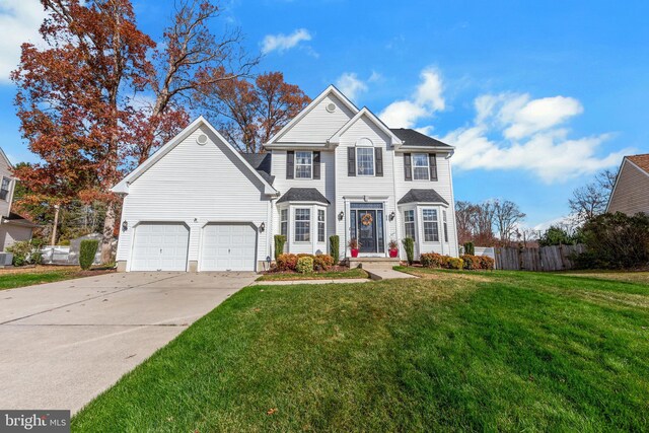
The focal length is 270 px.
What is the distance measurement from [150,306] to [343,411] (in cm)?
521

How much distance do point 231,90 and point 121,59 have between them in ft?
28.8

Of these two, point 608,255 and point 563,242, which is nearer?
point 608,255

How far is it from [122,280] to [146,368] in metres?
8.17

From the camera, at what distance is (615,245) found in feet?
44.0

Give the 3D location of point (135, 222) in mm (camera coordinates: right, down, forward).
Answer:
(-8734, 281, 12297)

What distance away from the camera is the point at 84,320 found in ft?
15.8

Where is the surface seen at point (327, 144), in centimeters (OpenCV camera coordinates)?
(14, -396, 1466)

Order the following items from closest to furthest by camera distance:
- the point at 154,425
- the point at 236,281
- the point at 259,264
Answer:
1. the point at 154,425
2. the point at 236,281
3. the point at 259,264

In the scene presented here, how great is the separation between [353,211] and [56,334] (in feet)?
38.3

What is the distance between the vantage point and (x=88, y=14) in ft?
50.7

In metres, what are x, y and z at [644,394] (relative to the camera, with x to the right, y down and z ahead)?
(3.09, 1.72, 2.57)

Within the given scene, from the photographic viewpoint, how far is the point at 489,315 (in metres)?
4.47

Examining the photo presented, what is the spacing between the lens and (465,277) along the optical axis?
841cm

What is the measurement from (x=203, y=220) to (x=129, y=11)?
1560 cm

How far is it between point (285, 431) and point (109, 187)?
59.6 feet

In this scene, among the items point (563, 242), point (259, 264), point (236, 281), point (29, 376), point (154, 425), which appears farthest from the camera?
point (563, 242)

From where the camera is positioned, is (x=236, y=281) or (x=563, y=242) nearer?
(x=236, y=281)

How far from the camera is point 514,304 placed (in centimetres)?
498

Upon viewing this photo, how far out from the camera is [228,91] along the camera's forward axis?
24.2 meters

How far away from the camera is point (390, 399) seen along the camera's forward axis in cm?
252

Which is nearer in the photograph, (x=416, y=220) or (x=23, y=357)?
(x=23, y=357)

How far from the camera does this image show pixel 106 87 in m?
16.4
